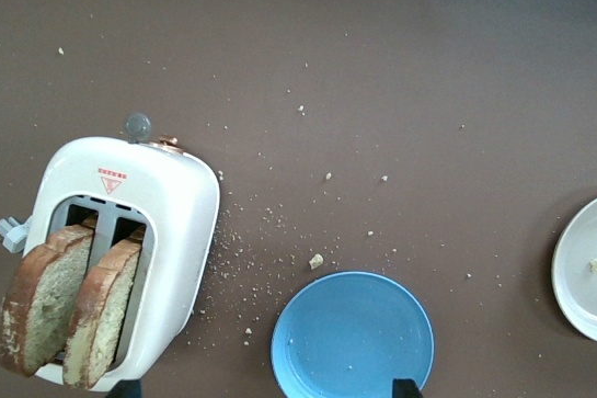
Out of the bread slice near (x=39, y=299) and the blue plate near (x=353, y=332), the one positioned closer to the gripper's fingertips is the bread slice.
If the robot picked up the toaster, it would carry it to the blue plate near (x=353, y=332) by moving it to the right in the frame.
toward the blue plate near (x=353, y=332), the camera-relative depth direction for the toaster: farther
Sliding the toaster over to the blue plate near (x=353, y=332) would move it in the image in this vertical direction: down.
